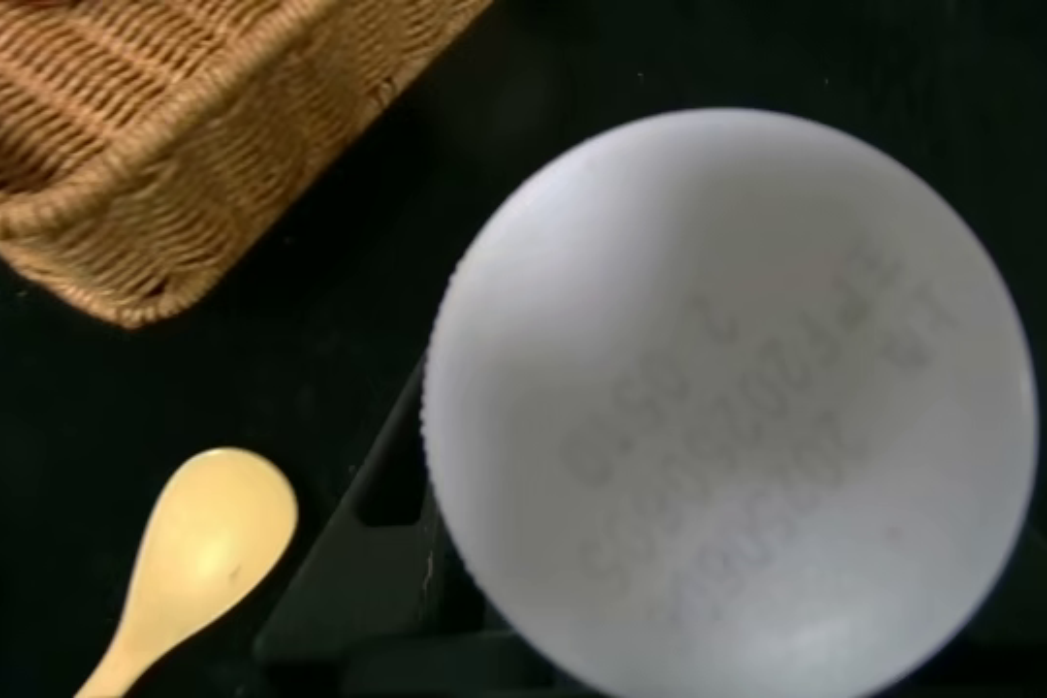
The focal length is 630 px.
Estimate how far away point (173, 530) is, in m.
0.188
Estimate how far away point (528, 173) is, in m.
0.255
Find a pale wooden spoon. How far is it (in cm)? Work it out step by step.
Location: (196, 559)
Edge pixels: (136, 560), (233, 608)
Span in pixels = √((233 − 136)² + (608 − 560)²) = 108 px
Actual span ≈ 3.2 cm
Distance from the camera = focal length × actual span / span in pixels = 630 × 3.2 / 108 = 18.7 cm
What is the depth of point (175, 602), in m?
0.184
